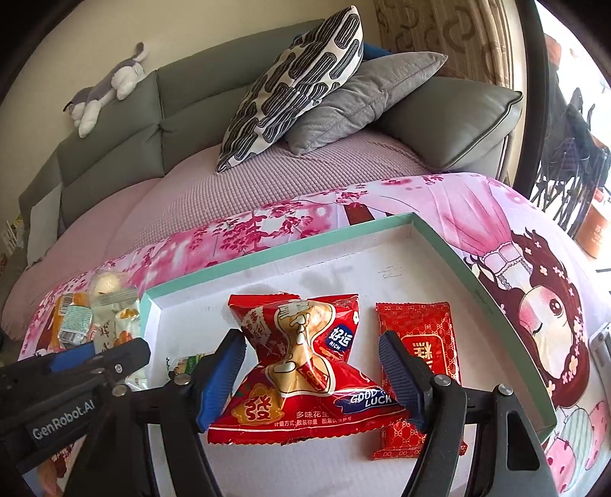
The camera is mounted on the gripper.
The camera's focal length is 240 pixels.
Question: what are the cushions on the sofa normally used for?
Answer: leaning on or decoration

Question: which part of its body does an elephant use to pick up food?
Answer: An elephant picks up food with its trunk.

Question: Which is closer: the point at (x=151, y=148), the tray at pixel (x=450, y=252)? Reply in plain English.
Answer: For the point at (x=151, y=148) versus the tray at pixel (x=450, y=252), closer to the camera is the tray at pixel (x=450, y=252).

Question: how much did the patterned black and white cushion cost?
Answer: can't tell from a photo

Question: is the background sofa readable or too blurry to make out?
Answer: clear enough to make out

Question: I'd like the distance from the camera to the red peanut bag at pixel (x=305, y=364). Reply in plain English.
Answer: From where the picture was taken, the red peanut bag at pixel (x=305, y=364) is about 7 centimeters away.

